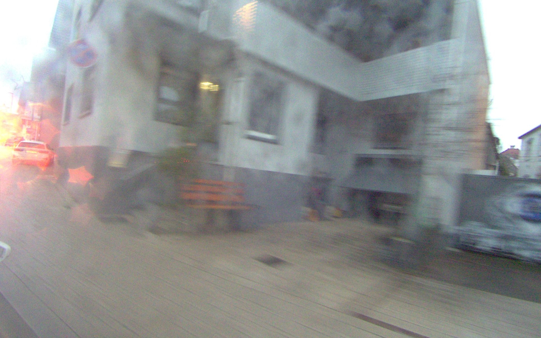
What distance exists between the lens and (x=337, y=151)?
10554mm

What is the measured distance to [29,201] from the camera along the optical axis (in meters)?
6.66

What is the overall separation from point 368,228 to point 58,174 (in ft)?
38.0

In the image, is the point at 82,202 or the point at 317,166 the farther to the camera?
the point at 317,166

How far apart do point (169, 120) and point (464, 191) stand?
809 cm

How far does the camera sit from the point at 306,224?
7.81m

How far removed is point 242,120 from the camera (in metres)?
6.47

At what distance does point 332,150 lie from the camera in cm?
1071

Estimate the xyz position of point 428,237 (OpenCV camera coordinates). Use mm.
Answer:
(3108, 1160, 5499)

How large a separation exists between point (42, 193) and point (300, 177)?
7.32 meters

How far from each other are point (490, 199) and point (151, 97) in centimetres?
901

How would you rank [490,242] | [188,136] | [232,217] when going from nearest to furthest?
1. [188,136]
2. [232,217]
3. [490,242]

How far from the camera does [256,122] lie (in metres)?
6.70

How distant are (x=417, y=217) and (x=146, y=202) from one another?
5.89 meters

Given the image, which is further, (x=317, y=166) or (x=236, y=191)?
(x=317, y=166)

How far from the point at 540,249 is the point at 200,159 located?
8.43 metres

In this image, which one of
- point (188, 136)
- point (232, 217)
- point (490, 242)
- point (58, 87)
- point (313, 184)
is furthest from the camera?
point (58, 87)

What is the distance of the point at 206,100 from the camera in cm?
744

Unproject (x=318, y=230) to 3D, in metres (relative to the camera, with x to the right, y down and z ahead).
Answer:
(1.19, 1.33, 7.11)

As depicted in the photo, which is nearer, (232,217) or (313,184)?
(232,217)

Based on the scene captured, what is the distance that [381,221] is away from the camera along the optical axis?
32.4ft

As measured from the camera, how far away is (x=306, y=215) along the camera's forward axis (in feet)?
26.4

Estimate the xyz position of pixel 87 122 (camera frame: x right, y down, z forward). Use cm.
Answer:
(-471, -133, 711)
